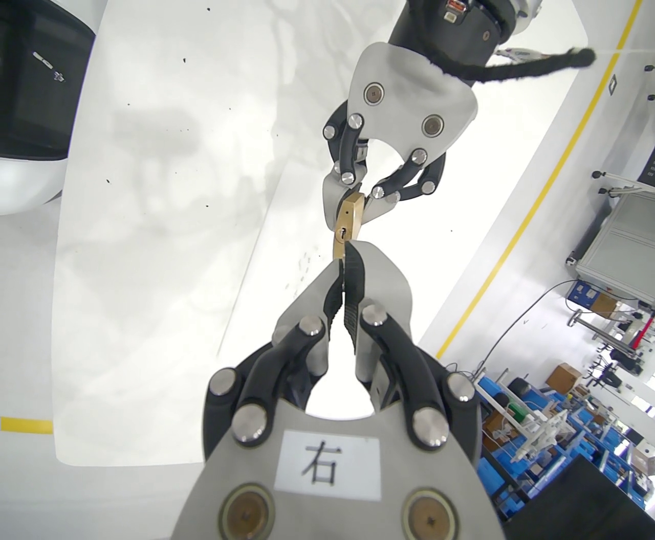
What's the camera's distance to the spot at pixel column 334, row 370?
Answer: 0.462 m
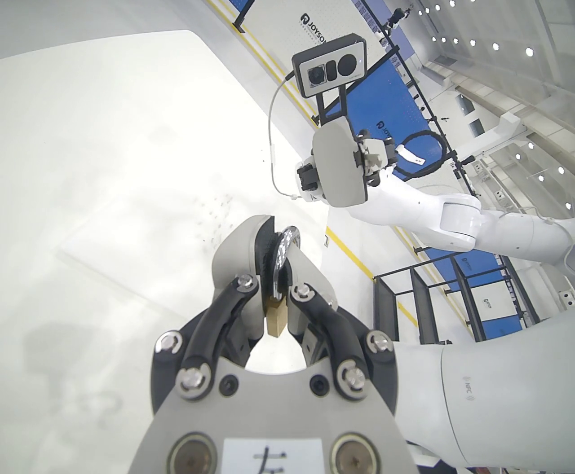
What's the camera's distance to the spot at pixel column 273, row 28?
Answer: 2.233 m
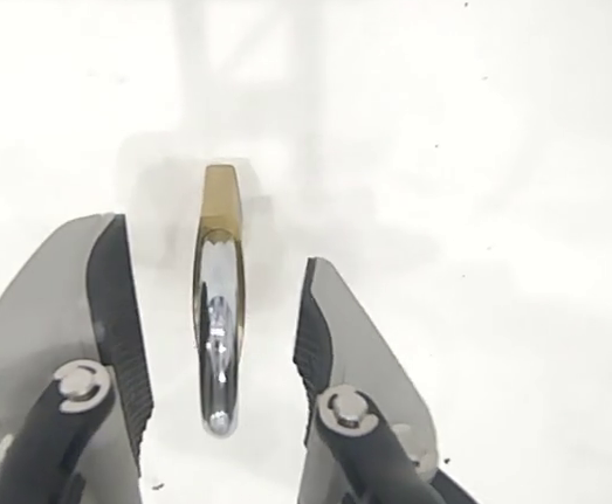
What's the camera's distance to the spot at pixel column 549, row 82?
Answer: 0.143 m
